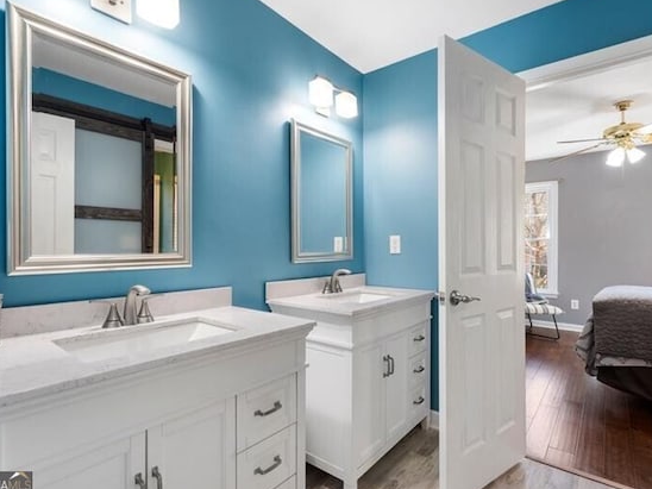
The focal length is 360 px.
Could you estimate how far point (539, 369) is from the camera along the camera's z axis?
10.8 feet

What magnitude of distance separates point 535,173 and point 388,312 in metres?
4.25

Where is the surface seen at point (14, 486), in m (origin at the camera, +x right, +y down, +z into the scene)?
(-0.63, 0.49, 0.75)

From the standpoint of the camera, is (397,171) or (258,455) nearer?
(258,455)

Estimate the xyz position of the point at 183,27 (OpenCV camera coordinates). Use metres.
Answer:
(-0.62, -0.95, 1.60)

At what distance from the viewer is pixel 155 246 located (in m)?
1.50

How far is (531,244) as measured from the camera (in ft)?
16.6

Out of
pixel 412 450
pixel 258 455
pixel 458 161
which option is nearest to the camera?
pixel 258 455

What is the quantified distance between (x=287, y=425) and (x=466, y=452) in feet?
2.90

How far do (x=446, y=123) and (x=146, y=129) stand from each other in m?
1.23

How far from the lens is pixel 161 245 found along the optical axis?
1.51 meters

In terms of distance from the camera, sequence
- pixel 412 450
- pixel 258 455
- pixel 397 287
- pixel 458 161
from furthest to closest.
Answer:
1. pixel 397 287
2. pixel 412 450
3. pixel 458 161
4. pixel 258 455

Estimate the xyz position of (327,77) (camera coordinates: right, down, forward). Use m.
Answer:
(0.02, -1.08, 2.33)

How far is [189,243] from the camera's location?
1.59 metres

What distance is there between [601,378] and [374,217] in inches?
79.4

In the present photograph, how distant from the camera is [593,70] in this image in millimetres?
1723

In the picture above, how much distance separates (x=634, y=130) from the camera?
2.90 meters

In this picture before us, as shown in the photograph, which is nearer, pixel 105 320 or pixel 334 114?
pixel 105 320

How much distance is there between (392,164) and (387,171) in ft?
0.19

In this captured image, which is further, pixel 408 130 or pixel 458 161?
pixel 408 130

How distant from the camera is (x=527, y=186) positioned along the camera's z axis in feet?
16.5

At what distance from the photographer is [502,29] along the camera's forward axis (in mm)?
2023

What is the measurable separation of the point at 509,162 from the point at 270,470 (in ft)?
5.66
